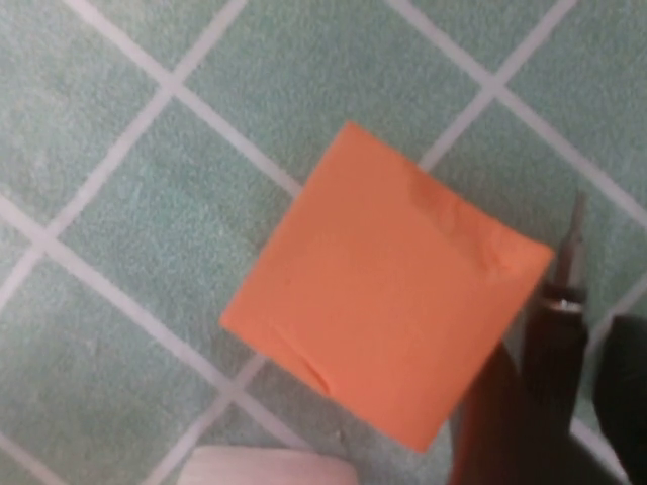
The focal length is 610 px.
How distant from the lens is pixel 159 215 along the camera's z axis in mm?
121

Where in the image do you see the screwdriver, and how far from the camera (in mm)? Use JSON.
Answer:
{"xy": [559, 314], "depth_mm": 118}

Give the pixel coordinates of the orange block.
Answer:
[384, 314]

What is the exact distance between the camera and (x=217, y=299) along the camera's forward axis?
121 mm

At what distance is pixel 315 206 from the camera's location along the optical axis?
3.76 inches

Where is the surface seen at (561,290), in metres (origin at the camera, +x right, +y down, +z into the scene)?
(0.048, 0.008, 0.120)

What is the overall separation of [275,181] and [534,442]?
0.222 feet

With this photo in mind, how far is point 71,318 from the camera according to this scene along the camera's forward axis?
0.403 ft

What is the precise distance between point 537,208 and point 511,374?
0.040 metres

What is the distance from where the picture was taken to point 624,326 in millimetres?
111

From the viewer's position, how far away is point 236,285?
12.0 centimetres

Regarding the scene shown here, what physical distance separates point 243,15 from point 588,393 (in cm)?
9.8

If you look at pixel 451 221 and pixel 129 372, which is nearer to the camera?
pixel 451 221

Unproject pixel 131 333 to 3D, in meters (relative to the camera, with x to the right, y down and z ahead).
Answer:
(-0.037, 0.017, 0.123)

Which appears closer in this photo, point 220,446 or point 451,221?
point 451,221

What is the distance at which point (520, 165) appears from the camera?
0.119 meters

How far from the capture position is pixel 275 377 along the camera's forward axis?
0.402 ft

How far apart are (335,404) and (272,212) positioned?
0.041 m
